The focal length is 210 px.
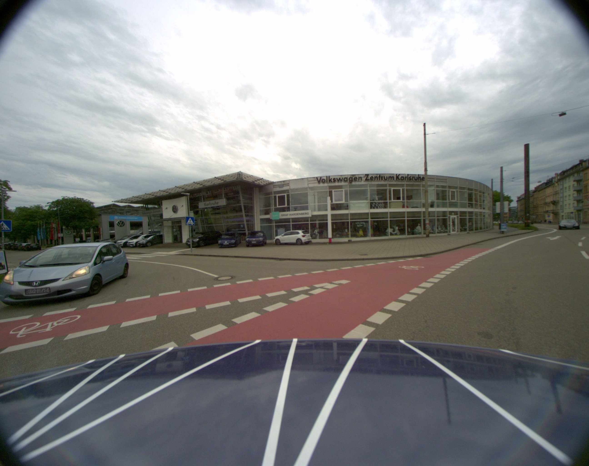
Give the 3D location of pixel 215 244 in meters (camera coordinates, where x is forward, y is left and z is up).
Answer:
(24.76, 9.58, -1.12)

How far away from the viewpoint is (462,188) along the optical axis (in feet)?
90.1

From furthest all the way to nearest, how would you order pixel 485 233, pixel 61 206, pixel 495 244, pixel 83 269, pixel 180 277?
pixel 61 206, pixel 485 233, pixel 495 244, pixel 180 277, pixel 83 269

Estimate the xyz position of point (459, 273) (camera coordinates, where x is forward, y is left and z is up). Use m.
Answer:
(7.17, -5.68, -1.31)

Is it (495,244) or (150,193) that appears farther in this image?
(150,193)

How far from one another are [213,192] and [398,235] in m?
24.8

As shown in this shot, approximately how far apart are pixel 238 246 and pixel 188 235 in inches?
381

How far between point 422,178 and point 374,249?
13996 millimetres

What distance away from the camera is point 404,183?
2325 centimetres

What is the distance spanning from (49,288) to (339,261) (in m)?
10.3

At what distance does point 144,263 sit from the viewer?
43.9ft

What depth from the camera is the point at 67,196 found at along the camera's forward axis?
44665mm

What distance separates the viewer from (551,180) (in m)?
77.5

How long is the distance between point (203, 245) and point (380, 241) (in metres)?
19.0

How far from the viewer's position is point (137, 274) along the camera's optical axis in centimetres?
970

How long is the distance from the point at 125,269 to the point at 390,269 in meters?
10.7

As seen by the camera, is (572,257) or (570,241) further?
(570,241)

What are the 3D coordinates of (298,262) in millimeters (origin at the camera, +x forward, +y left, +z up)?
(11771, -177, -1535)

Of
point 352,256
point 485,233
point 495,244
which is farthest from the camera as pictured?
point 485,233

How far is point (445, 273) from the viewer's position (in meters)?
7.33

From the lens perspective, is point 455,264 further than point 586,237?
No

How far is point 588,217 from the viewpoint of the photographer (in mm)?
53356

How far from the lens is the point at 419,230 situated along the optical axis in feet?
82.3
